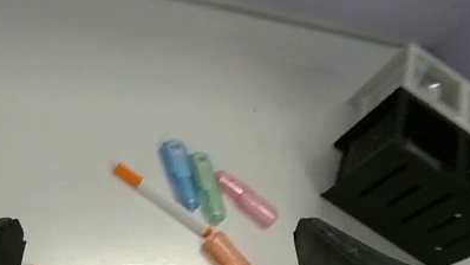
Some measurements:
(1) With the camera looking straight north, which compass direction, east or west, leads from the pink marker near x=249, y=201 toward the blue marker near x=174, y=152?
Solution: west
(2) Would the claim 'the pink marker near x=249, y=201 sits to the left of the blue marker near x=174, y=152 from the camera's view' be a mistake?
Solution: yes
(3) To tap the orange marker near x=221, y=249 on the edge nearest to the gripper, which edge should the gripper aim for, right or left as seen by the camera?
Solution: left
